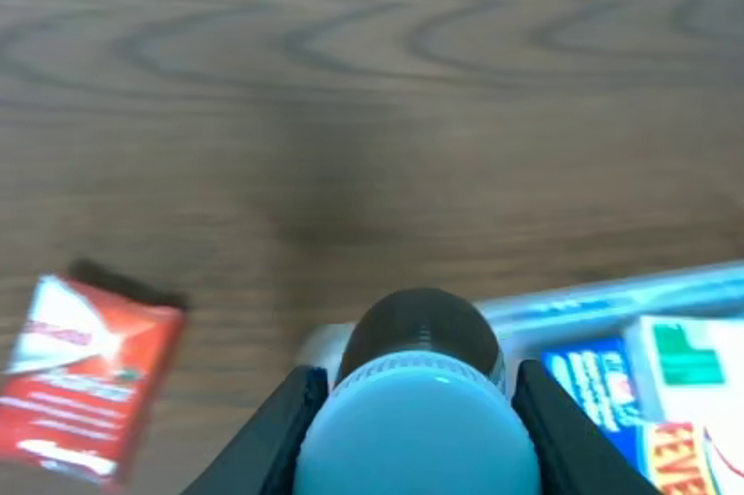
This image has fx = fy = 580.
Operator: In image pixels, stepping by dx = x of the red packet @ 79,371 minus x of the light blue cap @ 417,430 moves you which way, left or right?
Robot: left
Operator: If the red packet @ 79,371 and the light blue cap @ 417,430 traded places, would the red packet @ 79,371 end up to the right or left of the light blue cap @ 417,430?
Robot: right
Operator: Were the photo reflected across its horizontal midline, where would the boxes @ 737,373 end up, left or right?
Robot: right
